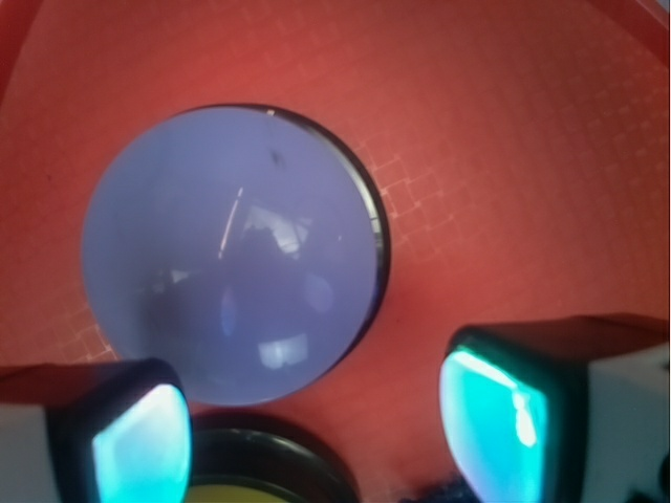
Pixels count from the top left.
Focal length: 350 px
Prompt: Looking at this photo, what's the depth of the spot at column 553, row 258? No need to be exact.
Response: approx. 0.11 m

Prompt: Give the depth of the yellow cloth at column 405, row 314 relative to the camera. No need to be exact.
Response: can't see any yellow cloth

